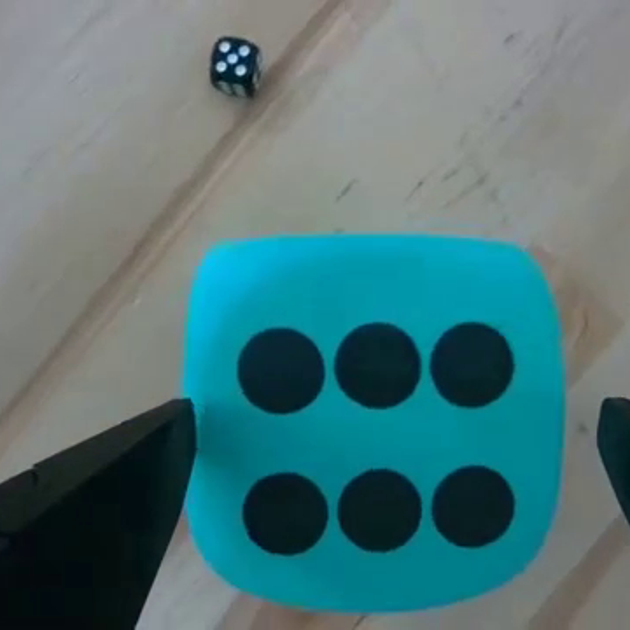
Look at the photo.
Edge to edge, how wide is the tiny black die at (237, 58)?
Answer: 14 mm
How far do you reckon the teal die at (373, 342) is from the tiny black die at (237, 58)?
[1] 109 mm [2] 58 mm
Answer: 1
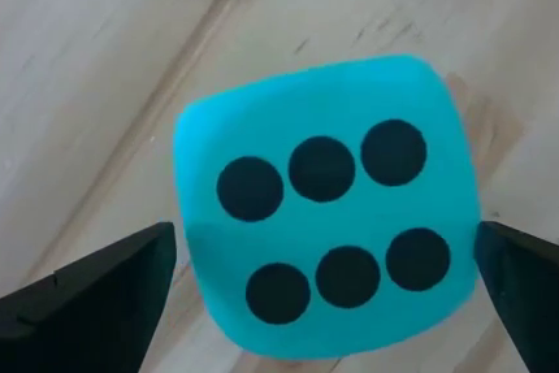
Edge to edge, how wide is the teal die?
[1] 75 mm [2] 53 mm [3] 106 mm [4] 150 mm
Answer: 1
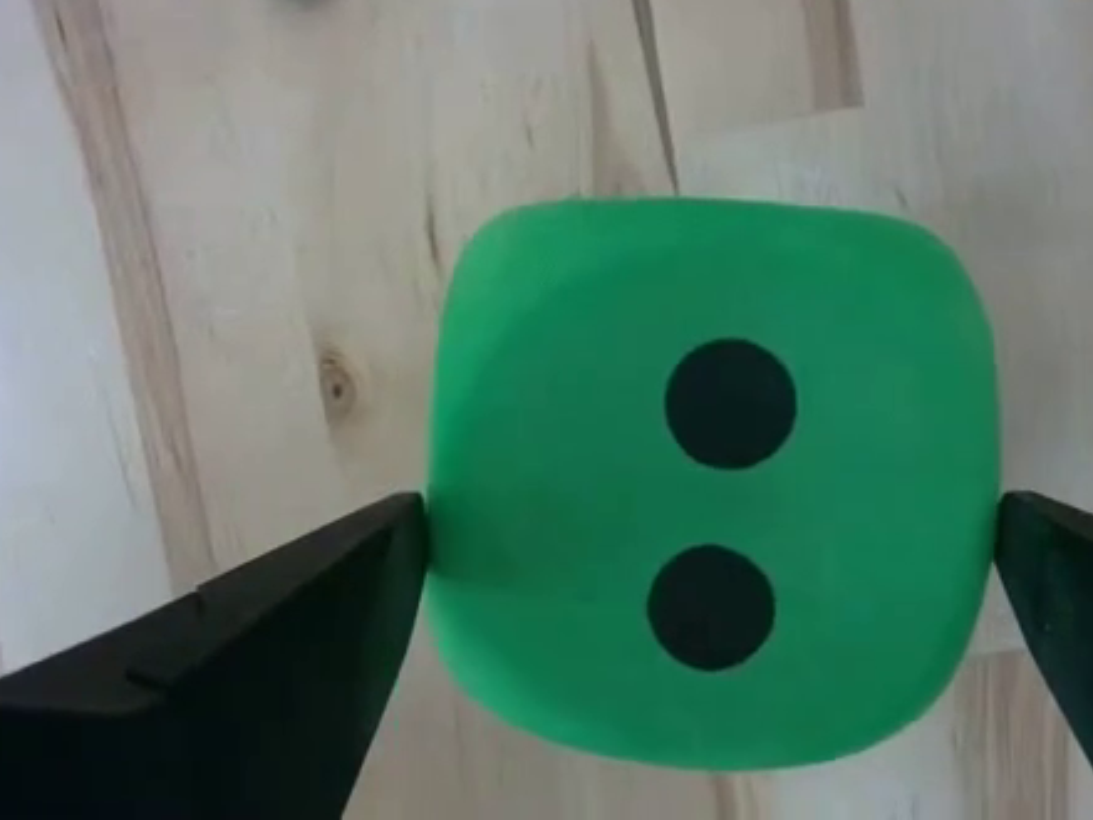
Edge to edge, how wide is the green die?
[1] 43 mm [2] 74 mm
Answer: 2
